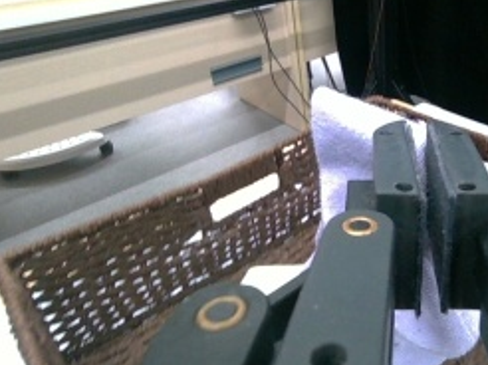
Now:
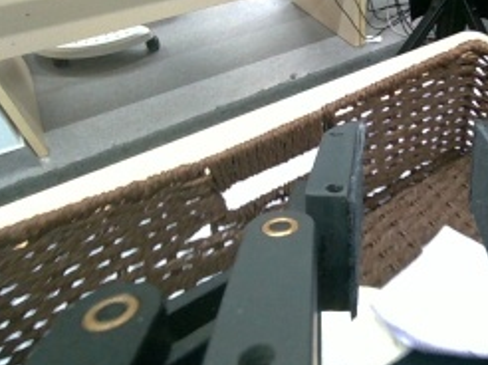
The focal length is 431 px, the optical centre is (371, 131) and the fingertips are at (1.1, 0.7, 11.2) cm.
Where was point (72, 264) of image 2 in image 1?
[111, 257]
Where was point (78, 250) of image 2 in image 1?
[116, 246]
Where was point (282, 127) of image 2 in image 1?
[248, 159]
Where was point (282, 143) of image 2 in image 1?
[248, 170]
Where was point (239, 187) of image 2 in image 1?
[220, 202]
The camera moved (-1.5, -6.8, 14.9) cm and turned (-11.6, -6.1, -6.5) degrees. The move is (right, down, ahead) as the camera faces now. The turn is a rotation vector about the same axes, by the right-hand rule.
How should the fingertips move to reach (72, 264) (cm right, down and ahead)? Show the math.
Same point in image 1: (111, 257)
Lens distortion: small
Corrected for the turn = (111, 257) rotated by (11.6, 6.1, 6.5) degrees = (170, 137)
Disparity in y = 137 - 264 = -127 px
Pixels from centre = 137 - 131 = 6 px
Depth = (focal length · move down - pixels from centre · move ahead) / disparity = (431 · (-6.8) - 6 · 14.9) / (-127) = (-2930.8 - 89.4) / (-127) = -3020.2 / (-127) = 23.8 cm
Right of the camera ≈ -16.7 cm
Down from the camera ≈ 7.4 cm
Offset = (right, down, depth) - fingertips = (-16.7, 7.4, 23.8) - (1.1, 0.7, 11.2) = (-17.8, 6.7, 12.6) cm
Between the fingers? no
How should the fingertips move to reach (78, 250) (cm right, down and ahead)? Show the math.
Same point in image 1: (116, 246)
Lens distortion: small
Corrected for the turn = (116, 246) rotated by (11.6, 6.1, 6.5) degrees = (174, 128)
Disparity in y = 128 - 250 = -122 px
Pixels from centre = 128 - 131 = -3 px
Depth = (focal length · move down - pixels from centre · move ahead) / disparity = (431 · (-6.8) - (-3) · 14.9) / (-122) = (-2930.8 - (-44.7)) / (-122) = -2886.1 / (-122) = 23.7 cm
Right of the camera ≈ -16.3 cm
Down from the camera ≈ 6.6 cm
Offset = (right, down, depth) - fingertips = (-16.3, 6.6, 23.7) - (1.1, 0.7, 11.2) = (-17.4, 5.9, 12.5) cm
Between the fingers? no
